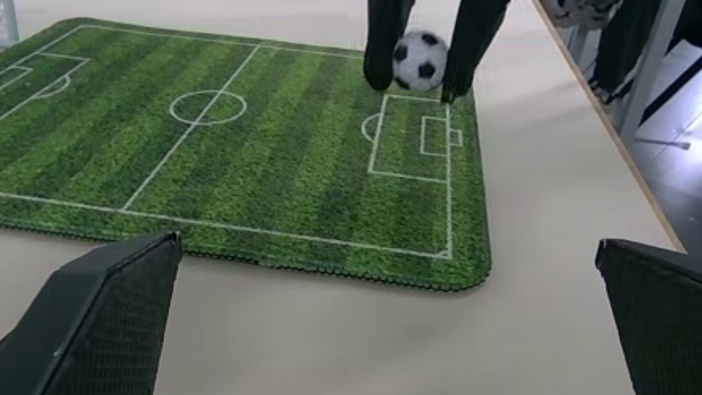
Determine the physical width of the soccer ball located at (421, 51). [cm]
The soccer ball located at (421, 51): about 2.2 centimetres.
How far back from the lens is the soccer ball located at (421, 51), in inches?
I'd say 9.9 inches.
